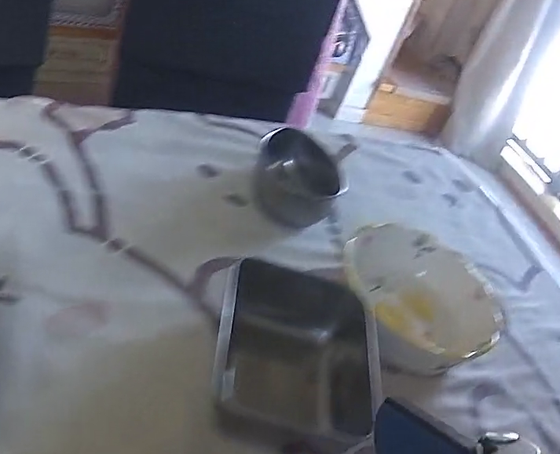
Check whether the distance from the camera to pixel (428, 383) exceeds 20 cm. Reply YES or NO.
YES
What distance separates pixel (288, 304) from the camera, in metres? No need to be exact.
0.44 m
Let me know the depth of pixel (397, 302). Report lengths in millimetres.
520 mm
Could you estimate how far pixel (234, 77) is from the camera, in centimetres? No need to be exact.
114 cm
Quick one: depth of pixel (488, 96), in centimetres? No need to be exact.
283 cm
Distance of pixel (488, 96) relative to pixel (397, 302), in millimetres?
2612 mm
